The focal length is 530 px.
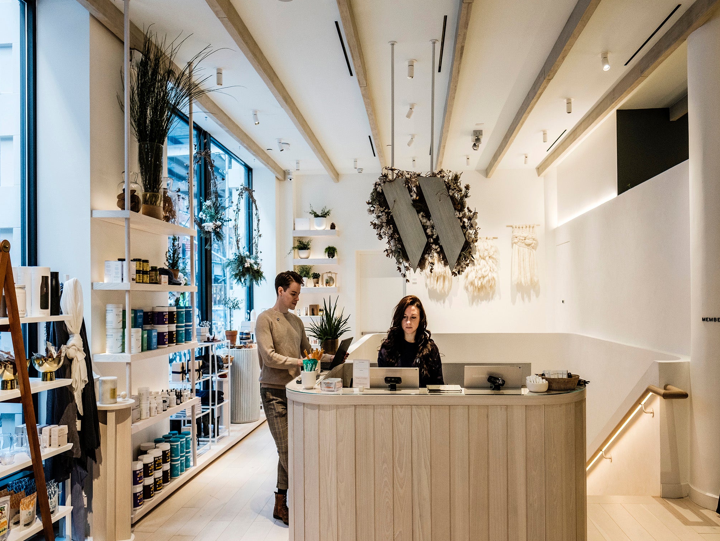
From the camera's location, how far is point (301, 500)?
289 cm

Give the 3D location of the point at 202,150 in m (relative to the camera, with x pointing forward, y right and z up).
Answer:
(6.08, -1.81, 1.37)

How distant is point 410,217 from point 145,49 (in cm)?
226

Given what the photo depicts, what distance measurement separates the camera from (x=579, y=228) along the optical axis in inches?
273

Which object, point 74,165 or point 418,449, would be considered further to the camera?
point 74,165

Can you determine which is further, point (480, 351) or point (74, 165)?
point (480, 351)

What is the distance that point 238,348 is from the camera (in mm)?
6300

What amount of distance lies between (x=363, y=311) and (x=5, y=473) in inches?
260

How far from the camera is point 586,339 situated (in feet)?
21.8

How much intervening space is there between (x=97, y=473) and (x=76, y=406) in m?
0.51

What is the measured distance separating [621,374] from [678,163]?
213 centimetres

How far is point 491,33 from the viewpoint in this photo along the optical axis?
4077mm

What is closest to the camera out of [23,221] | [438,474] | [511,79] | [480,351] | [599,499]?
[438,474]

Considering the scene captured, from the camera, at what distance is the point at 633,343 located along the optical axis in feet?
17.4

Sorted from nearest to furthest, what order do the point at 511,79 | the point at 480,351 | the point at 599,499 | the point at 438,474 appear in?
the point at 438,474 → the point at 599,499 → the point at 511,79 → the point at 480,351

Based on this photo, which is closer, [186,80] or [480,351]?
[186,80]

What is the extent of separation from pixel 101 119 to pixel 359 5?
6.34 ft

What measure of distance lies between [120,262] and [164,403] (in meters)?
1.20

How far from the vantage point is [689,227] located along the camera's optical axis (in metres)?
4.18

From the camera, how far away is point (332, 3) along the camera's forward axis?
3.62m

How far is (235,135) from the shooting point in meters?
6.17

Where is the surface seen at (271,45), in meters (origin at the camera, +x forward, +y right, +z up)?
(4.24, -0.71, 1.80)

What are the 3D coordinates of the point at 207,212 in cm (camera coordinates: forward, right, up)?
(578, -165, 63)
